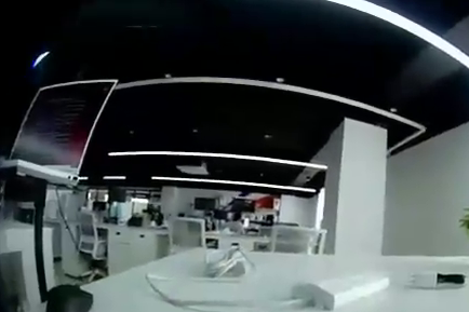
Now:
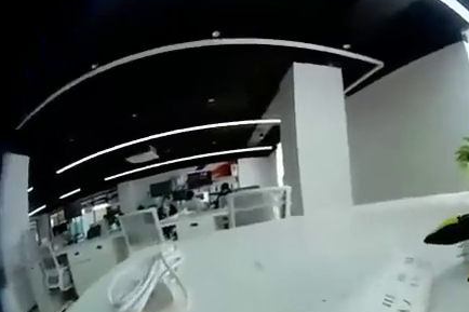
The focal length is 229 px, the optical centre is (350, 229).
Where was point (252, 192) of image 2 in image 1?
[290, 229]
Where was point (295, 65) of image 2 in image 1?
[346, 120]
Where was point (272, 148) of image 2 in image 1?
[316, 191]
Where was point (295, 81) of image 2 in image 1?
[344, 135]
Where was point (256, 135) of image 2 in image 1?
[303, 176]
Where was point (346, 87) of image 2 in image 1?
[389, 147]
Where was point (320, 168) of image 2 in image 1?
[356, 220]
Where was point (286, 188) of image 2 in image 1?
[322, 231]
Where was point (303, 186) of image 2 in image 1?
[337, 232]
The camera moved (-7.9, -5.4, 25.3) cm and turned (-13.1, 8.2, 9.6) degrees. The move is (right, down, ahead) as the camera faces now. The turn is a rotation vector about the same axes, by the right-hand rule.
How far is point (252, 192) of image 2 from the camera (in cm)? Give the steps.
Same point in image 1: (290, 229)
Lens distortion: too large to triangulate
Depth ≈ 151.1 cm
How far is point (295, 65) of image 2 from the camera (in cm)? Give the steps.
Same point in image 1: (346, 120)
Lens distortion: too large to triangulate
Depth ≈ 282.2 cm
